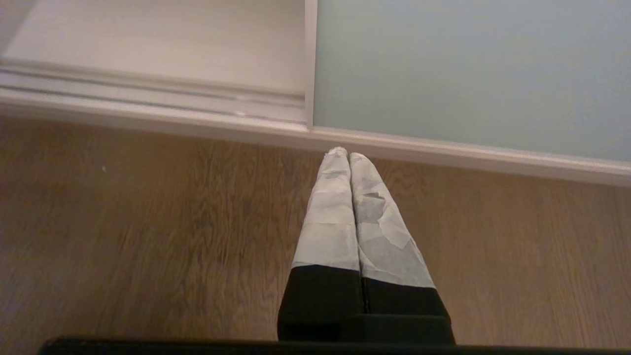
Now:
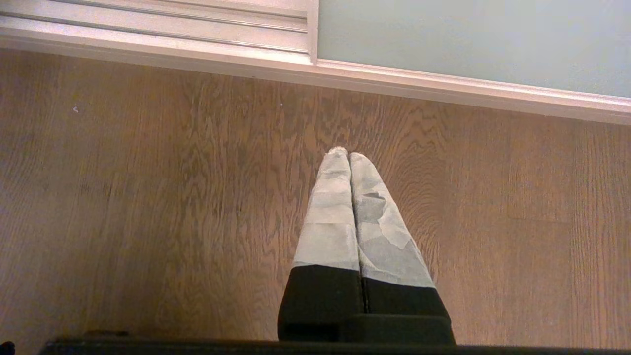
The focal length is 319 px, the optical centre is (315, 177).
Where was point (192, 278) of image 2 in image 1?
[193, 323]
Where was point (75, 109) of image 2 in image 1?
[103, 168]
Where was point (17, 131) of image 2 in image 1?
[50, 186]
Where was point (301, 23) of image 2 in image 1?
[300, 100]
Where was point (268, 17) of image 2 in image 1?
[273, 96]
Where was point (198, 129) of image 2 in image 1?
[209, 185]
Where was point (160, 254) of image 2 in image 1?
[164, 299]
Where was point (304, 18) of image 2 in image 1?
[303, 96]
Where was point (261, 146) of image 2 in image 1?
[263, 200]
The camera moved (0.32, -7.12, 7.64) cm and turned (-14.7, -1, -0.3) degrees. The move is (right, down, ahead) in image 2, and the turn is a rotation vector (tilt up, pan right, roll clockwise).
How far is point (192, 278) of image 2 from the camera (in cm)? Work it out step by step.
Same point in image 1: (193, 323)
Lens distortion: small
Corrected for the turn = (193, 323) rotated by (14.7, 1, 0.3) degrees = (208, 232)
Shift in y = 232 - 278 = -46 px
Pixels from centre = 232 - 177 = 55 px
Depth = (focal length * move down - pixels from centre * move ahead) / shift = (319 * (-7.12) - 55 * 7.64) / (-46) = (-2271.28 - 420.2) / (-46) = -2691.48 / (-46) = 58.5 cm
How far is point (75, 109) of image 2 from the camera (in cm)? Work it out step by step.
Same point in image 1: (103, 168)
Lens distortion: small
Corrected for the turn = (103, 168) rotated by (14.7, 1, 0.3) degrees = (103, 83)
Shift in x = 103 - 75 = 28 px
Pixels from centre = 103 - 315 = -212 px
Depth = (focal length * move right - pixels from centre * move ahead) / shift = (319 * 0.32 - (-212) * 7.64) / 28 = (102.08 - (-1619.68)) / 28 = 1721.76 / 28 = 61.5 cm
